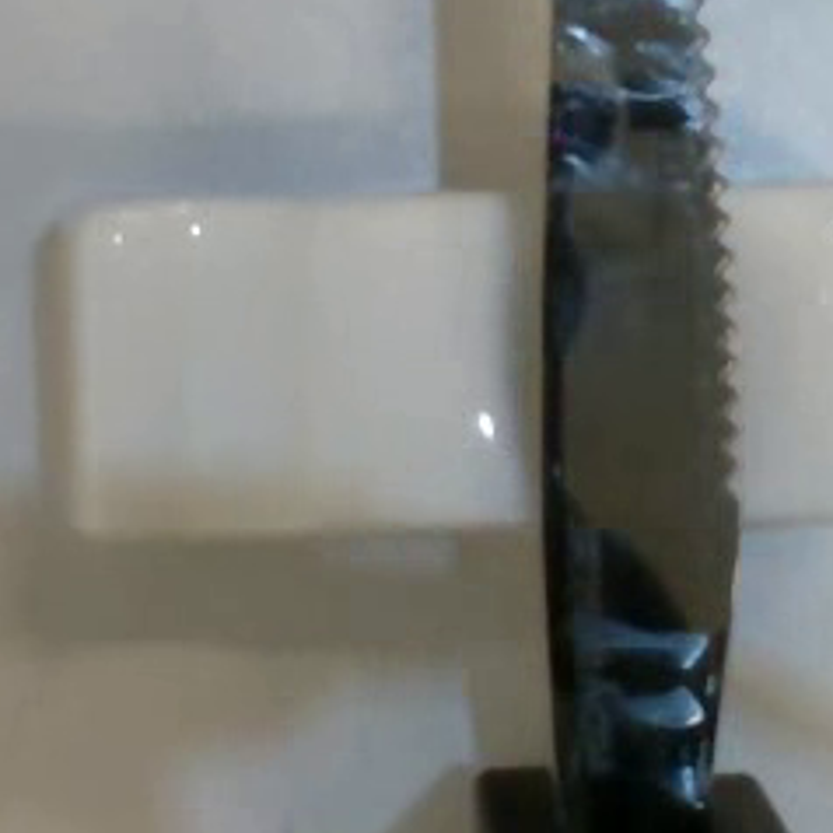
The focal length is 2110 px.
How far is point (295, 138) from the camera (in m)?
0.207
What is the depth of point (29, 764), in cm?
21.2
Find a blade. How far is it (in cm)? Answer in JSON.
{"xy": [638, 404], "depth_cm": 17.2}
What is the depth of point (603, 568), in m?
0.173
